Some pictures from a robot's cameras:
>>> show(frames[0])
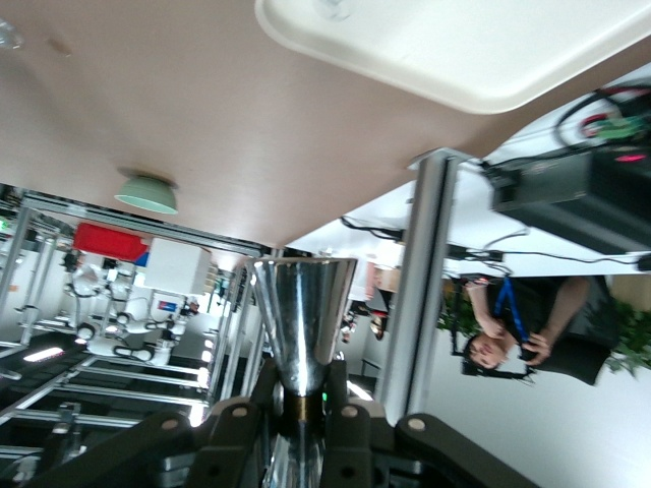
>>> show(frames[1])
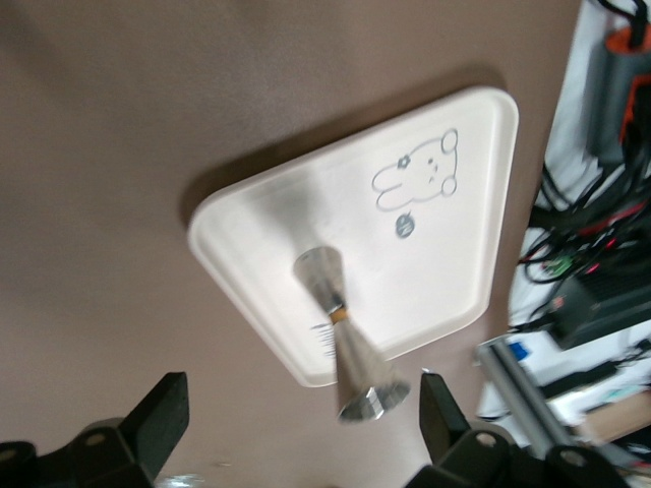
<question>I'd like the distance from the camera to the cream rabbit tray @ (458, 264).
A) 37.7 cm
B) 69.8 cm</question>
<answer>A)</answer>
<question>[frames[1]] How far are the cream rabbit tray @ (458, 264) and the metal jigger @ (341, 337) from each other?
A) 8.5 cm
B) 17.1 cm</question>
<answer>B)</answer>
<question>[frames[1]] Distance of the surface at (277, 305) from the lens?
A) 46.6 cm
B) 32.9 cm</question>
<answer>B)</answer>
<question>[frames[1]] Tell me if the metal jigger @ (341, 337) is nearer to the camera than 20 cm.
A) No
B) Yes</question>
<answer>A)</answer>
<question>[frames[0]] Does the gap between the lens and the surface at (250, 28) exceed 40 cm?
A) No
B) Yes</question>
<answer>A)</answer>
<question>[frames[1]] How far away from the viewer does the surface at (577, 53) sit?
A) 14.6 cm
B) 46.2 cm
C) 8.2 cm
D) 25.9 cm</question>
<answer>D)</answer>
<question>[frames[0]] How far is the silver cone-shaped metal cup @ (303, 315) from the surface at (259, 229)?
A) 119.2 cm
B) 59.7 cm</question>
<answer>A)</answer>
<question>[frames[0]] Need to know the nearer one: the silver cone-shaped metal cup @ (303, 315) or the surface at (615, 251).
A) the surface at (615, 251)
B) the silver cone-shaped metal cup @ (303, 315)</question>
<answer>B)</answer>
